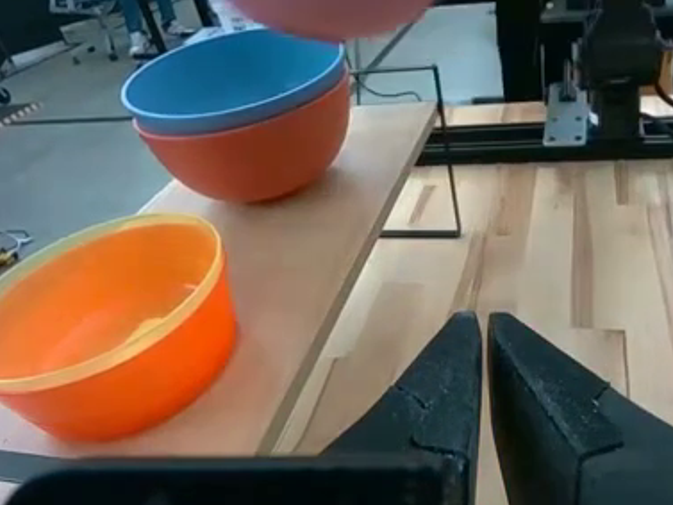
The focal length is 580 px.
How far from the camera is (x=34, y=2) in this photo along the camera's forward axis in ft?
17.32

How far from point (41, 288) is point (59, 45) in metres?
6.06

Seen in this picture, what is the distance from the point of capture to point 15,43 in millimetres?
5210

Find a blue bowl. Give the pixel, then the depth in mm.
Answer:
(234, 82), 461 mm

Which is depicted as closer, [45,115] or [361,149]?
[361,149]

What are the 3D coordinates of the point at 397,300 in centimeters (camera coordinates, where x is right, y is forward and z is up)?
(5.7, 53.2, -4.4)

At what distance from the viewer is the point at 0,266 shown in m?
2.67

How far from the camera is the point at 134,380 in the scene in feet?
0.83

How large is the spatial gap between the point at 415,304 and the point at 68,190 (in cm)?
303.0

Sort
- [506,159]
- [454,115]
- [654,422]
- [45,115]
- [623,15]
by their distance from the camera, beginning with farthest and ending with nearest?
[45,115] → [454,115] → [506,159] → [623,15] → [654,422]

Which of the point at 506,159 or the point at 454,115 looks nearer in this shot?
the point at 506,159

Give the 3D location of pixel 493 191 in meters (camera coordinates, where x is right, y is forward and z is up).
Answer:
(0.180, 0.641, 0.069)

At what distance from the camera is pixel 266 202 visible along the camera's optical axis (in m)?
0.43

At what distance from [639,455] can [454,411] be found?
21mm

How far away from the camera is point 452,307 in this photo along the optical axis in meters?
0.50

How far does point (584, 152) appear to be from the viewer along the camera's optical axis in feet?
2.10

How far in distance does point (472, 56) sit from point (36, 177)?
2469 millimetres

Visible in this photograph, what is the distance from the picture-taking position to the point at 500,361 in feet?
0.28
